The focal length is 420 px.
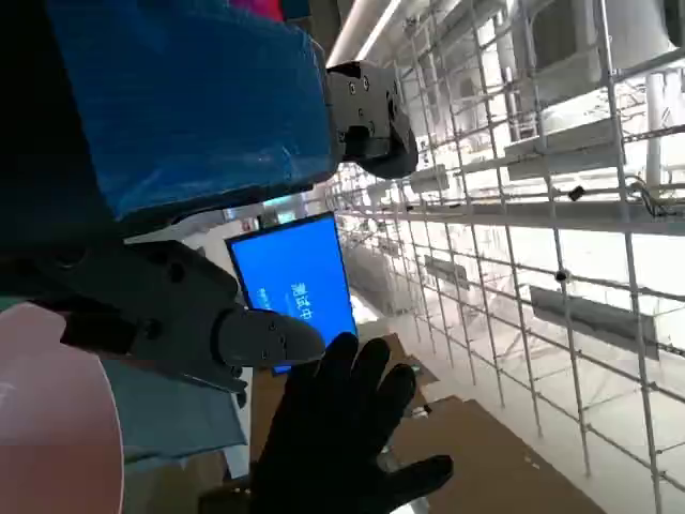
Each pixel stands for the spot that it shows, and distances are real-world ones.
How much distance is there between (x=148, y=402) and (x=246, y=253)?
1.826 ft

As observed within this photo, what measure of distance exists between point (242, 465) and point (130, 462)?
0.38m

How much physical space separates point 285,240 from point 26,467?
122.3cm

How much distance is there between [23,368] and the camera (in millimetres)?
299

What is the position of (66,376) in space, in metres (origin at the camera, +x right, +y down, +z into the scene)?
(-0.204, 0.087, 0.310)

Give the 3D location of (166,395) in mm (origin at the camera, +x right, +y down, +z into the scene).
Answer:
(-444, 345, 1060)

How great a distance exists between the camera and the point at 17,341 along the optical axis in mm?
296

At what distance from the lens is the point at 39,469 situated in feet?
0.91

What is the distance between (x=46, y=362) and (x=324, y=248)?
125.8 centimetres

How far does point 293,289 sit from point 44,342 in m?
1.22

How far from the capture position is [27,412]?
0.966ft

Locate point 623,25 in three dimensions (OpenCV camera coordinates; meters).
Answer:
(1.677, -1.393, 2.470)

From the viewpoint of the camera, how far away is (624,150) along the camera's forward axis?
263.2 cm

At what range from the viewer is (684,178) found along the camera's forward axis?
2379mm

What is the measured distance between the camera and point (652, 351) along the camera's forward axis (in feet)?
9.17

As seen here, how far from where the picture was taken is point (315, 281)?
1.56 metres

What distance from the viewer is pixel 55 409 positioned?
0.989 feet
